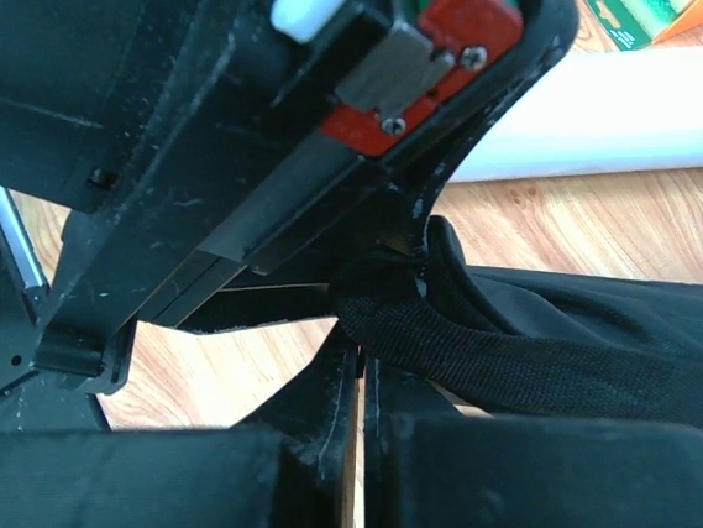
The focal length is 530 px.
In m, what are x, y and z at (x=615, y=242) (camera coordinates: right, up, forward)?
(0.154, 0.012, 0.305)

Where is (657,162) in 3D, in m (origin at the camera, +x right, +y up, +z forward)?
(0.170, 0.056, 0.289)

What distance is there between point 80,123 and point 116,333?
0.042 meters

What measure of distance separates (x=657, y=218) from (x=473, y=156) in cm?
11.9

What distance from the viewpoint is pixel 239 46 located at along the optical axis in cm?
4.5

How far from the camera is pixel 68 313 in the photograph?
8.1cm

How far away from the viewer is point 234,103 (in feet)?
0.161

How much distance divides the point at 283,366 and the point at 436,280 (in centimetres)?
19.3

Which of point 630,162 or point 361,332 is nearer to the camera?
point 361,332

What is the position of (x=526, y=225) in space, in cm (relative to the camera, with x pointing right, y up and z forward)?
(10.5, 2.3, 31.3)

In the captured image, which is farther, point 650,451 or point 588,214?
point 588,214

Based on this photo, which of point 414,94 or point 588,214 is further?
point 588,214

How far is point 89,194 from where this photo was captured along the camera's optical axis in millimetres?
72

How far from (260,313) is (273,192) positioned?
0.070 metres

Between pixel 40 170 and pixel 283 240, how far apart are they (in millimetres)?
32

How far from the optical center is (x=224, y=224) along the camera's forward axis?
0.228 ft

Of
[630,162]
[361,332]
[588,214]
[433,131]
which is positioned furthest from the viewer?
[588,214]

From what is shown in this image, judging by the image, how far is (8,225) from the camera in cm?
33.8

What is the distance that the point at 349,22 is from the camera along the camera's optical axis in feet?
0.143

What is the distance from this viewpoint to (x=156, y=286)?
7.6cm

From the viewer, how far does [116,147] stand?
0.218 feet

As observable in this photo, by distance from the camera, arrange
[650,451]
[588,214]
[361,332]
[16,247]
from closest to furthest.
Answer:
[650,451], [361,332], [588,214], [16,247]

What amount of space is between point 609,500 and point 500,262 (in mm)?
286
